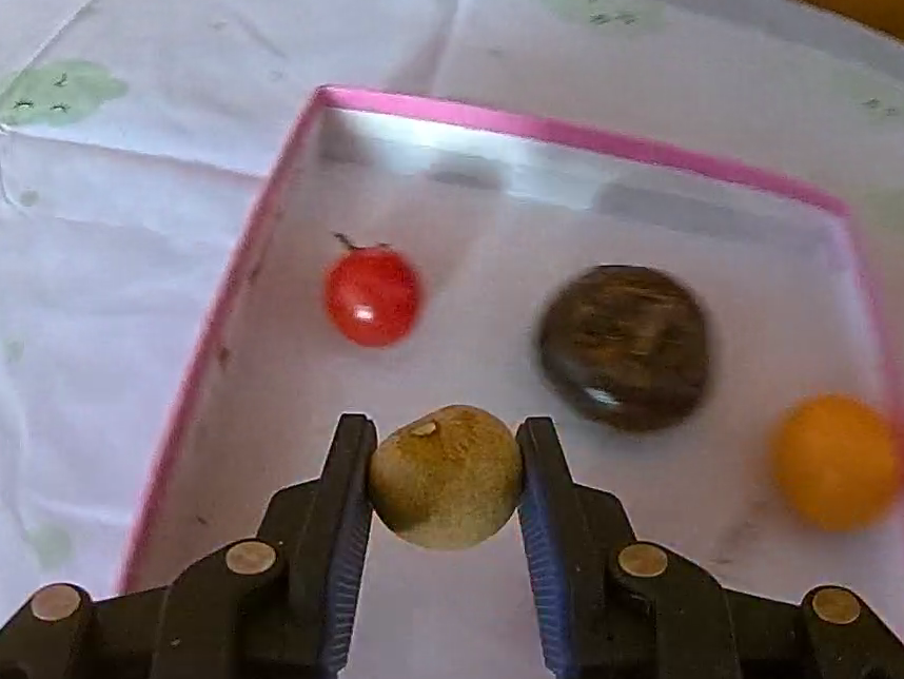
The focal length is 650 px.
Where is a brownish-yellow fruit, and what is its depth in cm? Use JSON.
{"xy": [449, 473], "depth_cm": 9.8}
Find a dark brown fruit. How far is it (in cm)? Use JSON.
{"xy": [625, 340], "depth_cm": 15.5}
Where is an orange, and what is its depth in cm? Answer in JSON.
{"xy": [836, 449], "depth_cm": 13.8}
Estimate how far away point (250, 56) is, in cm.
25.2
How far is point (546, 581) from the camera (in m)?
0.083
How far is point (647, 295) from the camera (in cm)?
16.1
